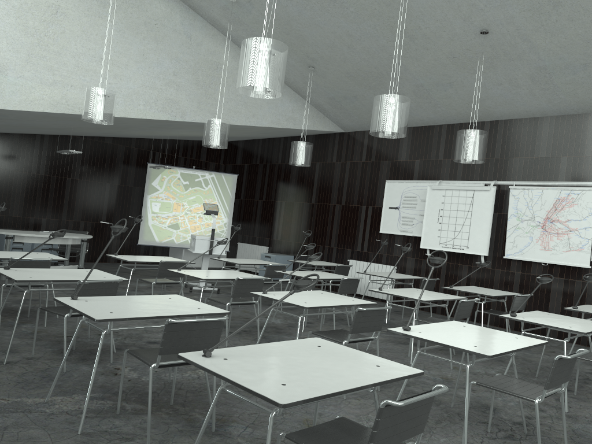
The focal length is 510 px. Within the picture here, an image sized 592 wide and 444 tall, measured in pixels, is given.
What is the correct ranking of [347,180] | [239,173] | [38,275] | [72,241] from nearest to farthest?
[38,275] → [72,241] → [347,180] → [239,173]

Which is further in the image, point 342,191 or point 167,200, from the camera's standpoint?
point 167,200

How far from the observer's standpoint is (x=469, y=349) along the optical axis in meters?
2.97

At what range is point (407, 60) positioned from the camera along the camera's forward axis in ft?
24.4

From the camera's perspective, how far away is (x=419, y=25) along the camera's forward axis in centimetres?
662

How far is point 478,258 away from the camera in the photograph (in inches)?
323

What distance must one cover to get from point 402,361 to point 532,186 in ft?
13.2

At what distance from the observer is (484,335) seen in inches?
137

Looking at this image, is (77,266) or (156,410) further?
(77,266)

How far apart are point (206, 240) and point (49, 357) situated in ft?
14.2

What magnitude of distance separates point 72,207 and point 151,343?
6848 millimetres

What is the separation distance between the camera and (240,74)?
3843 mm

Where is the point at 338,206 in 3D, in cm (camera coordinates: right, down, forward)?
(86, -32, 1042)

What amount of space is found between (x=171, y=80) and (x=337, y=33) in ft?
8.41

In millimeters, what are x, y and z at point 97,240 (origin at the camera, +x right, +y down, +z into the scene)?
(-4321, 397, 11188)

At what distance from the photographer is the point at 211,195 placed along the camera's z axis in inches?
459

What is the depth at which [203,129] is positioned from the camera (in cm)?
942

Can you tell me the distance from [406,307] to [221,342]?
3.41 metres

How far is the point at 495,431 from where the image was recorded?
11.6ft

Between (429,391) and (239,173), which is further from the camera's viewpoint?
(239,173)

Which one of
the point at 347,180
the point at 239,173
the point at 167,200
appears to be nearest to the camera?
the point at 347,180

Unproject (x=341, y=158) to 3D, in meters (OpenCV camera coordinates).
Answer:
(0.93, -1.31, 10.50)

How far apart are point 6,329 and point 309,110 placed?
21.5ft
